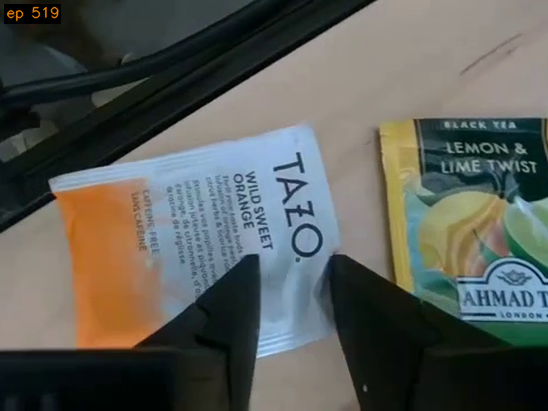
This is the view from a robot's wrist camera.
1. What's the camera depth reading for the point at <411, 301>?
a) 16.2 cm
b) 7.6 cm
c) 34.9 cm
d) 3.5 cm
b
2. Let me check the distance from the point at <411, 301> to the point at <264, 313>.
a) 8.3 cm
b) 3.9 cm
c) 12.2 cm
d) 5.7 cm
b
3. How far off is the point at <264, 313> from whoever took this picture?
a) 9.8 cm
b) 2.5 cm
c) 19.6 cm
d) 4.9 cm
a
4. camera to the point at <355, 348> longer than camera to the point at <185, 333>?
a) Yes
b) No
a
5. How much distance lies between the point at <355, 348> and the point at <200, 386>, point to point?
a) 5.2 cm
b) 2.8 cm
a
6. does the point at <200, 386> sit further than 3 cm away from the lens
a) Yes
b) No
a
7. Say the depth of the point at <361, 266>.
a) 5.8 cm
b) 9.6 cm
b
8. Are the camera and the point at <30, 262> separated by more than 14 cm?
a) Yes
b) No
b
